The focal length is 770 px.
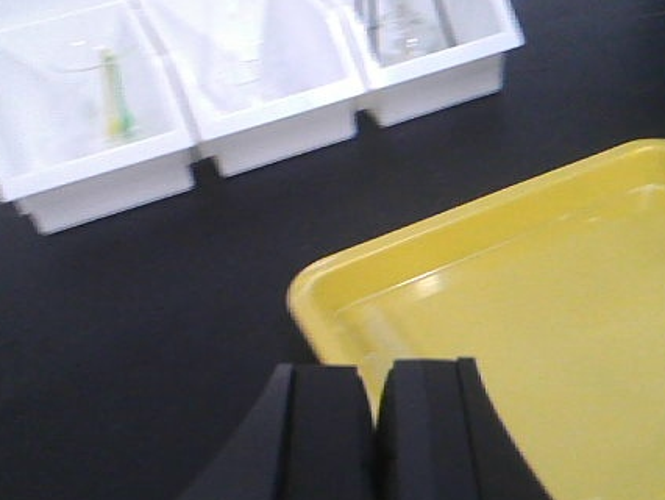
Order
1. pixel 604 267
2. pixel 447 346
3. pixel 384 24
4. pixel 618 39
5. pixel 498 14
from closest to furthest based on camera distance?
pixel 447 346 → pixel 604 267 → pixel 498 14 → pixel 384 24 → pixel 618 39

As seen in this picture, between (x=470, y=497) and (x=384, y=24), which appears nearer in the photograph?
(x=470, y=497)

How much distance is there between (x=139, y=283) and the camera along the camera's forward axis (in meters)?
0.598

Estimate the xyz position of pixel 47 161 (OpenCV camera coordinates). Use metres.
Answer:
(-0.275, -0.086, 0.761)

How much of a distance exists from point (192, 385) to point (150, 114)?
1.006 ft

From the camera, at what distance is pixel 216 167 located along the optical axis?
717 mm

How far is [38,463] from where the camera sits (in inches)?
18.78

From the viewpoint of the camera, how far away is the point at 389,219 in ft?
2.012

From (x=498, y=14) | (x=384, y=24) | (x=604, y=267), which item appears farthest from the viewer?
(x=384, y=24)

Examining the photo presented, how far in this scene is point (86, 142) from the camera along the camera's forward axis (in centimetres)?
76.5

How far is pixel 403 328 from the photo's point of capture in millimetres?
511

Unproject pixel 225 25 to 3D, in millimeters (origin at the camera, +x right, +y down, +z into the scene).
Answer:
(-114, -241, 827)

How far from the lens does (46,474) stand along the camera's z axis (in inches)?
18.48

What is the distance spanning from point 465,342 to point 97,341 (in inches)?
10.18

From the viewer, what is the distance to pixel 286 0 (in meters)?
0.787

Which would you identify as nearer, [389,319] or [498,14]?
[389,319]

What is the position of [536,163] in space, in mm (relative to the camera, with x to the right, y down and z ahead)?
(174, -74, 646)

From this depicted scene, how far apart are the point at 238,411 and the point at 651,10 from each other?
2.219 ft

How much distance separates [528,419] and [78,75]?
554mm

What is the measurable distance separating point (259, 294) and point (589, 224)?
25.0cm

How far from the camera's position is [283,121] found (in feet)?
2.229

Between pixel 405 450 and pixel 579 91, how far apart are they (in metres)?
0.703

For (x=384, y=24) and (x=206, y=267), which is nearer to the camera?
(x=206, y=267)
